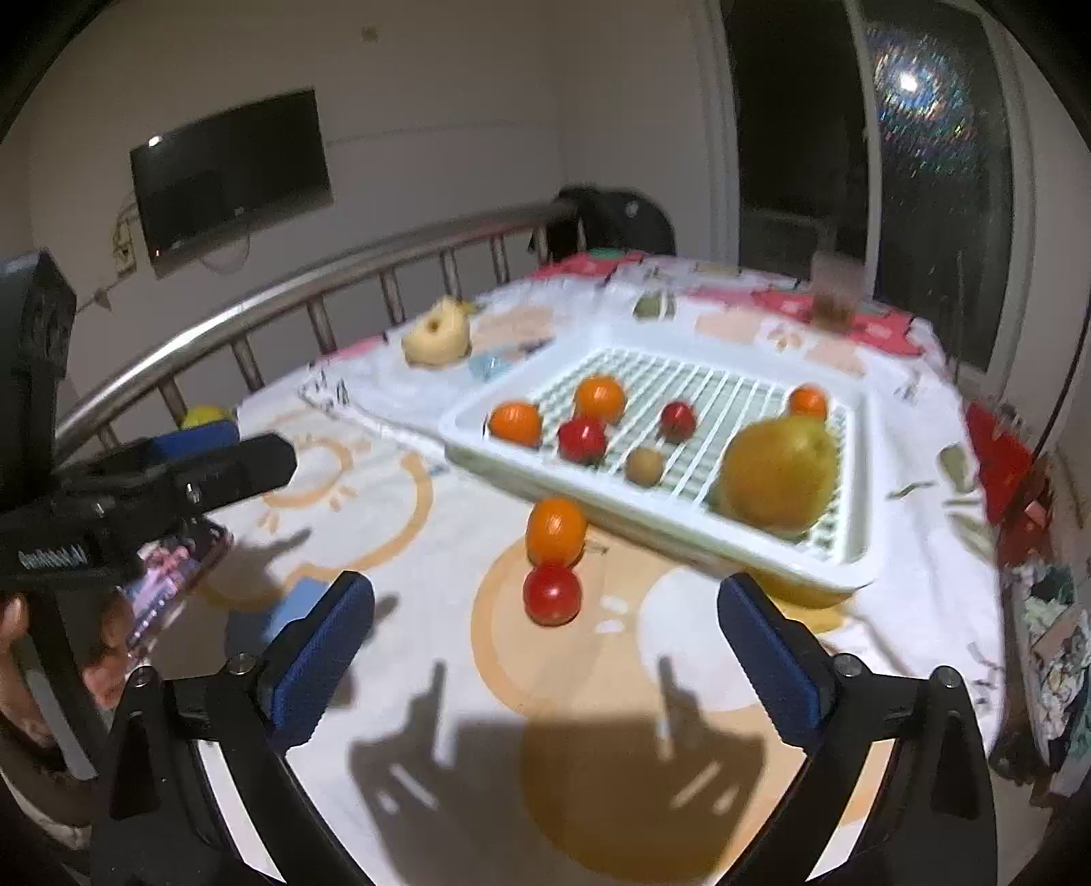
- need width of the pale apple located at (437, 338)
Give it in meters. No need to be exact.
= 0.09
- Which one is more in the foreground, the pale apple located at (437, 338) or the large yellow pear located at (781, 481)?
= large yellow pear
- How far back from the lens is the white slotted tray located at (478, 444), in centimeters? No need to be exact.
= 28
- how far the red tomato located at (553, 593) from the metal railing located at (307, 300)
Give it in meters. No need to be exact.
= 0.62
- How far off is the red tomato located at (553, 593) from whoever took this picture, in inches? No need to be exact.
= 8
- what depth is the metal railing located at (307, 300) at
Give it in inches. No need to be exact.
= 22
